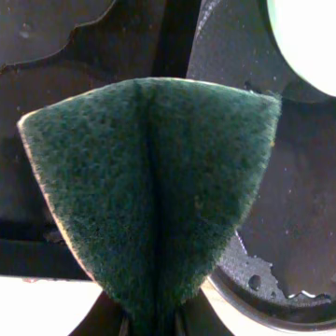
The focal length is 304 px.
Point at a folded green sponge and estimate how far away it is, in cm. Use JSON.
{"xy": [148, 187], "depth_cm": 7.7}
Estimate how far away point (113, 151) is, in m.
0.07
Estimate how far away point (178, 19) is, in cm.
20.7
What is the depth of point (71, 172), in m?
0.07
